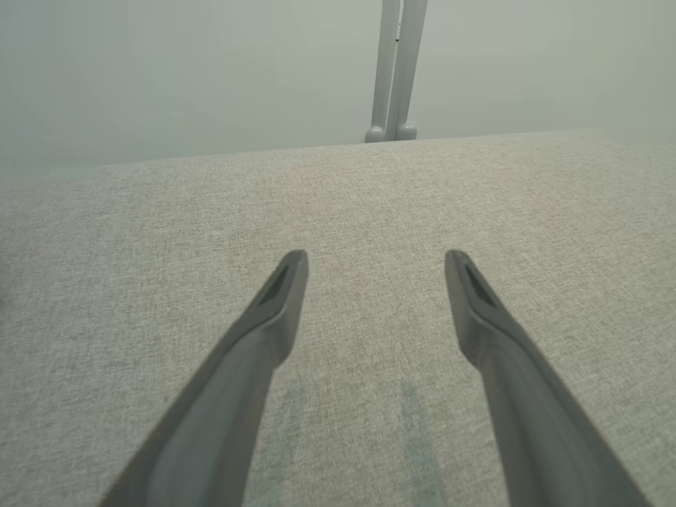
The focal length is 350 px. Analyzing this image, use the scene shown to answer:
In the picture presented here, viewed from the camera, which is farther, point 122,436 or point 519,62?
point 519,62

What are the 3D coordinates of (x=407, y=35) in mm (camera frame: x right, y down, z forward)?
(116, -367, 553)

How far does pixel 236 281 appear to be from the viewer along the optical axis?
0.18m

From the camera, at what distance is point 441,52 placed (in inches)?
23.11

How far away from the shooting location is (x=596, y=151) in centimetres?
34.1

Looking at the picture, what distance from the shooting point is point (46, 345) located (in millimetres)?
157

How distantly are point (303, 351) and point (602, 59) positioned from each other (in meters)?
0.90

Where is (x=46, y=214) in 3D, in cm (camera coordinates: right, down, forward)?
(-18.7, -2.5, 22.8)

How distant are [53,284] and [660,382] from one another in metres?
0.30

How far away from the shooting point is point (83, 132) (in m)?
0.52

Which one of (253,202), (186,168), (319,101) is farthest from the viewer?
(319,101)

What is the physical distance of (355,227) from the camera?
0.22 meters

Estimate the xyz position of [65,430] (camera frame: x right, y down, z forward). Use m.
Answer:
(-0.101, 0.066, 0.132)

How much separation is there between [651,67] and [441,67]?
0.55m

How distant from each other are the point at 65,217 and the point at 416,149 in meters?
0.28

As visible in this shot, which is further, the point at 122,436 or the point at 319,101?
the point at 319,101

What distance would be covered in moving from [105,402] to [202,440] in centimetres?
10.9

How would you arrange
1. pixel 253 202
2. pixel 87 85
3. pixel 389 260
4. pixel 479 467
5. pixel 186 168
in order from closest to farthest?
1. pixel 479 467
2. pixel 389 260
3. pixel 253 202
4. pixel 186 168
5. pixel 87 85

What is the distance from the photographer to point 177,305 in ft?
0.57

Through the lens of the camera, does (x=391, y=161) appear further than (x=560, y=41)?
No

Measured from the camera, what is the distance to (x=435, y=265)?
0.645ft

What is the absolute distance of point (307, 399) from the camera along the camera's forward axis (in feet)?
0.46

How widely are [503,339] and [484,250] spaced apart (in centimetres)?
14.8
